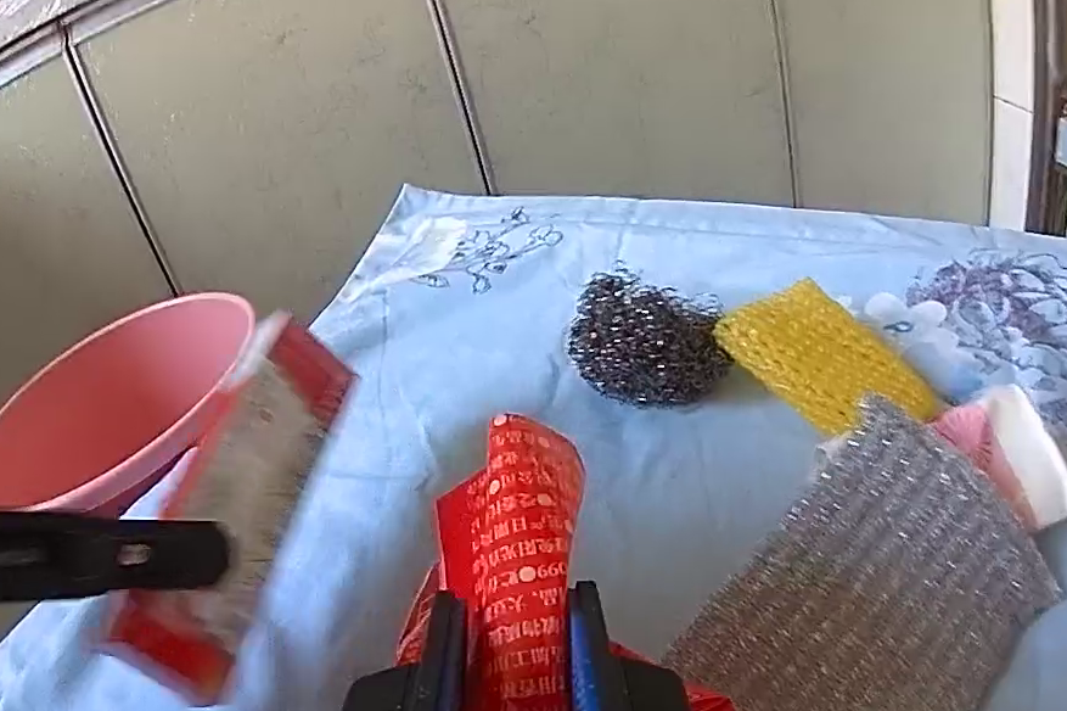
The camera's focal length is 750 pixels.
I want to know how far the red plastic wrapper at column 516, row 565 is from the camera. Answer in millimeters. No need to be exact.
Around 122 mm
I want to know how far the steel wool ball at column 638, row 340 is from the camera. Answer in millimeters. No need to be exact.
Around 272 mm
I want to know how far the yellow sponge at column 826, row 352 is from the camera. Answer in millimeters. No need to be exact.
Around 265 mm
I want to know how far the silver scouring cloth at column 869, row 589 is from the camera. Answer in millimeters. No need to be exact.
Around 179 mm
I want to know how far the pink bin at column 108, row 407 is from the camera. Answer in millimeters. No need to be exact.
Around 508 mm
